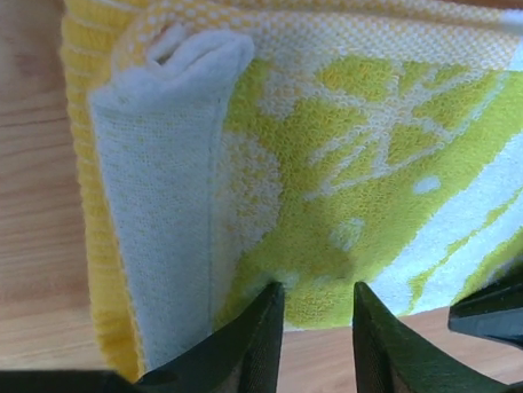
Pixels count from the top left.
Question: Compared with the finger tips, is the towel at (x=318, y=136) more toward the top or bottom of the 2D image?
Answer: top

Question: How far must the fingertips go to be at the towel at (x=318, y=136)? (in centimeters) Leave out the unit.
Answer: 6.5

